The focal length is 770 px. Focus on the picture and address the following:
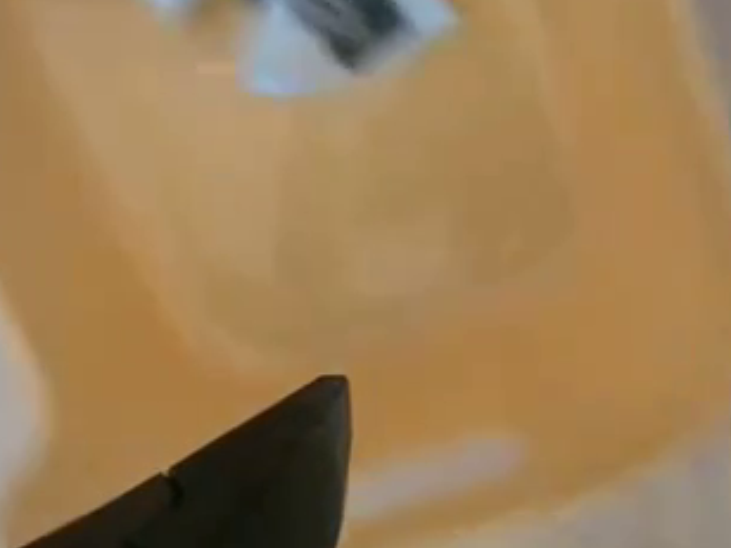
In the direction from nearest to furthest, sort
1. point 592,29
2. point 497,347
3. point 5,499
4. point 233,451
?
point 233,451, point 592,29, point 497,347, point 5,499

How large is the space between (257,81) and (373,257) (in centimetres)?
5.0

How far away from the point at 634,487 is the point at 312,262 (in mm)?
108

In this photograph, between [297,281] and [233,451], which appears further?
[297,281]

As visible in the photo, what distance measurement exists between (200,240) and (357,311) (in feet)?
0.141

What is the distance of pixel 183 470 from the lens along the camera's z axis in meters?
0.079

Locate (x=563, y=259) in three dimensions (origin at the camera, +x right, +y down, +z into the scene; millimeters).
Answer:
(50, -4, 187)

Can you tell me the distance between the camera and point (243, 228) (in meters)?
0.198

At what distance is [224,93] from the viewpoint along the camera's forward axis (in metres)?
0.188

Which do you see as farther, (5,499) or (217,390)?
(5,499)

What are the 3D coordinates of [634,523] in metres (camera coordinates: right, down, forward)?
(0.076, 0.070, 0.209)

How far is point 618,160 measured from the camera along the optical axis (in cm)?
17.5

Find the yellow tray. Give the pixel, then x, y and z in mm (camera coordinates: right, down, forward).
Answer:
(418,259), at (14, -4, 195)

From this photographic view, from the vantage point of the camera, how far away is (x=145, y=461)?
0.178 meters

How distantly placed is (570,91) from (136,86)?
4.04 inches

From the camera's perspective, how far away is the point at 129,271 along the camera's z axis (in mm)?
199

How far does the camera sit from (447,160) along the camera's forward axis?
7.29 inches

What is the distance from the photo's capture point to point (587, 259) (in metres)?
0.185
